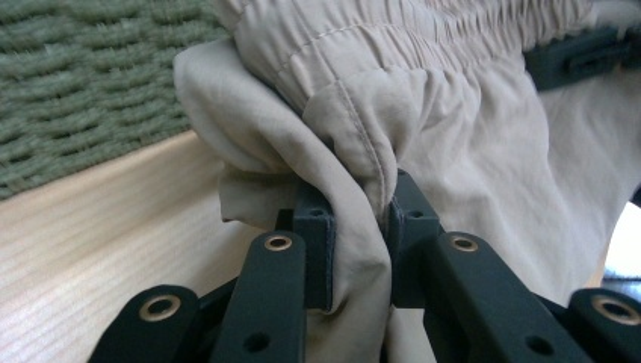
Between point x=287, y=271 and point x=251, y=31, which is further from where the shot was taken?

point x=251, y=31

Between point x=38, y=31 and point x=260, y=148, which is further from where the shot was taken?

point x=38, y=31

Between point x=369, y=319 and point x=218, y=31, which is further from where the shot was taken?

point x=218, y=31

